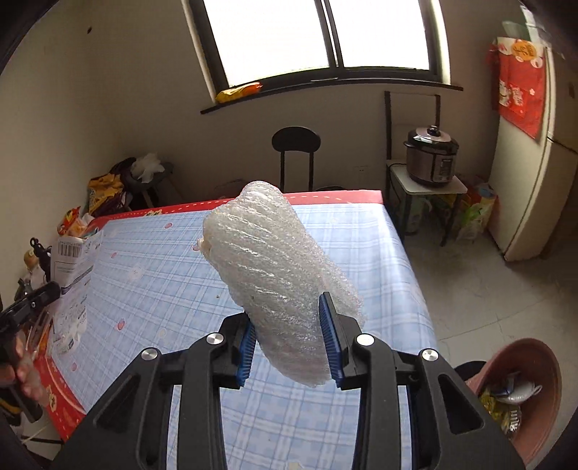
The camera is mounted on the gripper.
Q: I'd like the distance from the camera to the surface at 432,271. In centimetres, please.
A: 105.8 cm
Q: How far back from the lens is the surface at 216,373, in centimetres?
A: 6.4 cm
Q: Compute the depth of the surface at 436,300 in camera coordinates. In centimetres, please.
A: 93.4 cm
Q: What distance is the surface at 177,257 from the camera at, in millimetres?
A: 460 mm
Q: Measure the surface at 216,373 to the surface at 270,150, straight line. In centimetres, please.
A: 132.3 cm
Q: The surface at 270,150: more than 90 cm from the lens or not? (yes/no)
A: yes
